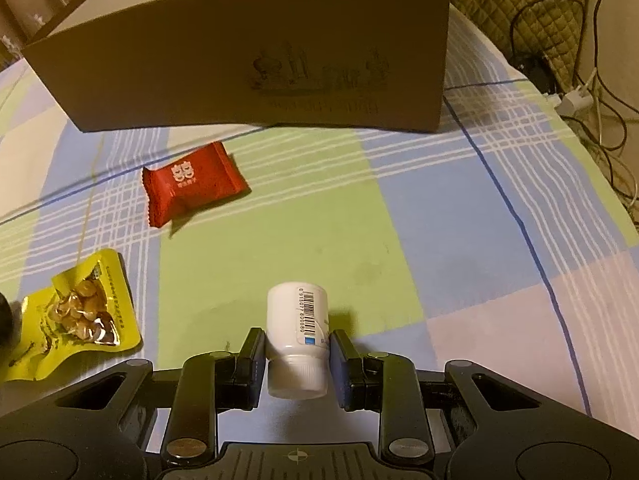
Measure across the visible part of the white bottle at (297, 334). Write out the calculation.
Actual span ≈ 4.5 cm
Endpoints: (297, 281), (297, 399)
Span in the image = 399 - 281 = 118 px
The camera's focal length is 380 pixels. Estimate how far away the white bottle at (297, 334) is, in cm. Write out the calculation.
Depth = focal length · actual span / span in the image = 380 · 4.5 / 118 = 14.5 cm
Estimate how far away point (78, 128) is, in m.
0.333
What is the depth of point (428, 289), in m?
0.193
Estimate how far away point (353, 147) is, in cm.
25.4
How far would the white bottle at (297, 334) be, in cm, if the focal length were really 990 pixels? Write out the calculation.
Depth = focal length · actual span / span in the image = 990 · 4.5 / 118 = 37.8 cm
